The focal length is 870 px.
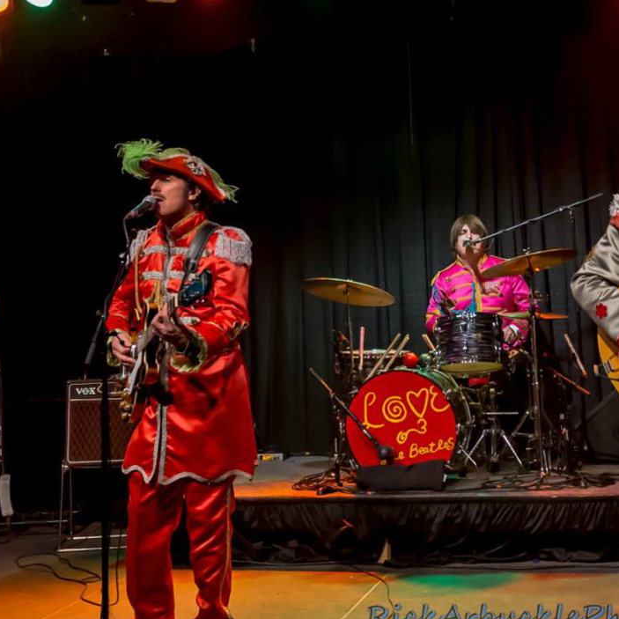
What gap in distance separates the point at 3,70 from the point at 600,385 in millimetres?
6007

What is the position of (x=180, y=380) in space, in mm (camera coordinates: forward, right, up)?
(3550, -527, -289)

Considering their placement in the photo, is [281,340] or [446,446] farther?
[281,340]

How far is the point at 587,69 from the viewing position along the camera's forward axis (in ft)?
26.5

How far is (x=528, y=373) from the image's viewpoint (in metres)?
7.28

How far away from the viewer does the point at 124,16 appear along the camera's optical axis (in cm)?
692

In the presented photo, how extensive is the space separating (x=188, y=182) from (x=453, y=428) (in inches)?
112

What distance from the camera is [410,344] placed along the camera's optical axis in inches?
343

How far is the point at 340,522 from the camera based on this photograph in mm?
5762

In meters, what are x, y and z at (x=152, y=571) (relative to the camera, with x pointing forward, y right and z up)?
(3.54, -0.63, -1.05)

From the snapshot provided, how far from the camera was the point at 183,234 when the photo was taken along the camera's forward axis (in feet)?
12.5

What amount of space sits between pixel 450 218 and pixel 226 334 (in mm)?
5440

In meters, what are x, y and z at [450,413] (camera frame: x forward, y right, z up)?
(5.81, 0.93, -0.68)

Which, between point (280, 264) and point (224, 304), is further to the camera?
point (280, 264)

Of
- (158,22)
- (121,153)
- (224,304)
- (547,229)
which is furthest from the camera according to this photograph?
(547,229)

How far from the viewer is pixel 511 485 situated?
5.96 m

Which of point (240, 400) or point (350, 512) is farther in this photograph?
point (350, 512)

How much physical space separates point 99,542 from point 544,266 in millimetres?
4061

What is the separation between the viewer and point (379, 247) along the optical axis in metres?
8.71

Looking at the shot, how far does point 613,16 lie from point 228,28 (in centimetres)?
334

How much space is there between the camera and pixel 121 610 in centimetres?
467

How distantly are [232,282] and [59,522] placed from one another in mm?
4359

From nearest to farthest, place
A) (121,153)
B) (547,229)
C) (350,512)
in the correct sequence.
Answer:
1. (121,153)
2. (350,512)
3. (547,229)
